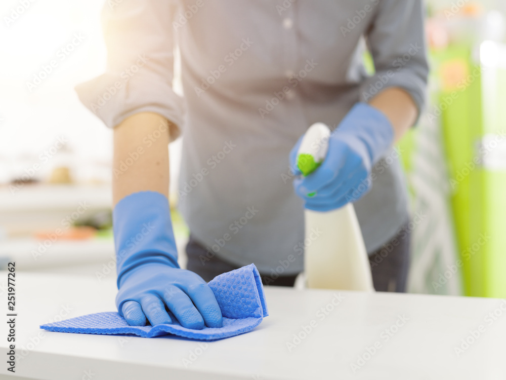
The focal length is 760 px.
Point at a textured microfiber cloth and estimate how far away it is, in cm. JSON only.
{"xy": [226, 294], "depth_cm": 88.9}
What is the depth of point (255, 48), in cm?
127.5
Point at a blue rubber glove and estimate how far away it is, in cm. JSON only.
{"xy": [156, 268], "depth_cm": 96.9}
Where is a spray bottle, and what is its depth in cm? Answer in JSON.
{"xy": [333, 230], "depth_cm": 115.4}
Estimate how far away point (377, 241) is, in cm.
133.5
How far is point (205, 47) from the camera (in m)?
1.29
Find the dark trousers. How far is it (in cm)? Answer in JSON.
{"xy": [379, 261], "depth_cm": 135.5}
